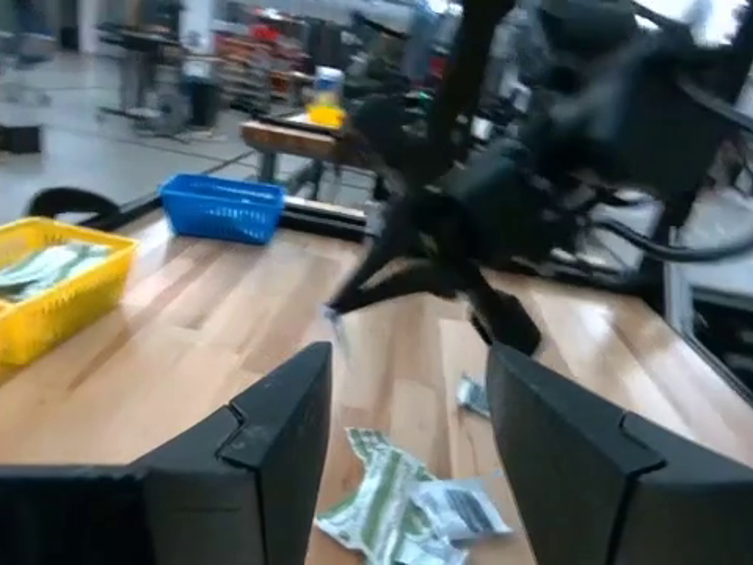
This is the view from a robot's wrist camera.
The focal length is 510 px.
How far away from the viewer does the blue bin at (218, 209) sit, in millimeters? It's 654 millimeters away.
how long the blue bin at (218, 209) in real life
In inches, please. Looks like 5.8 inches.
